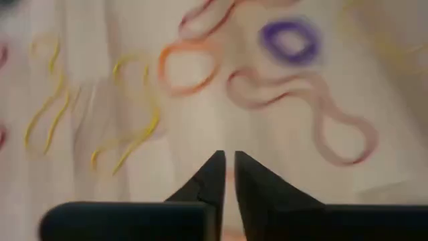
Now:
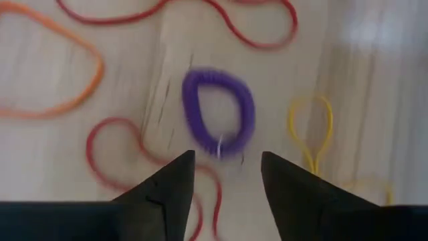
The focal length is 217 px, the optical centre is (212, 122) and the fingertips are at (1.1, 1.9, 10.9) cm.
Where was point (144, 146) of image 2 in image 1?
[258, 79]
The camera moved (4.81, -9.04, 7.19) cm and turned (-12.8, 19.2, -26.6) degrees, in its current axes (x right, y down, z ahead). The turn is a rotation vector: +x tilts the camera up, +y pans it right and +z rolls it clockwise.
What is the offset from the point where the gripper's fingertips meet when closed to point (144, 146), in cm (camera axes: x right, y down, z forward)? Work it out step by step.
In image 1: (258, 79)
Lens distortion: small
With the camera's turn undone = (258, 79) rotated by (12.8, -19.2, 26.6) degrees = (214, 39)
Parallax in y = 39 - 146 = -107 px
Pixels from centre = 39 - 122 = -83 px
Depth = (focal length * move down - pixels from centre * move ahead) / parallax = (217 * (-9.04) - (-83) * 7.19) / (-107) = (-1961.68 - (-596.77)) / (-107) = -1364.91 / (-107) = 12.8 cm
Right of the camera = (x - centre x) * depth / focal length = (144 - 212) * 12.8 / 217 = -4.0 cm
Down from the camera = (y - centre y) * depth / focal length = (146 - 122) * 12.8 / 217 = 1.4 cm
From the fingertips = (right, down, depth) - fingertips = (-4.0, 1.4, 12.8) - (1.1, 1.9, 10.9) = (-5.1, -0.5, 1.9) cm
Would the fingertips close on that exact spot? no
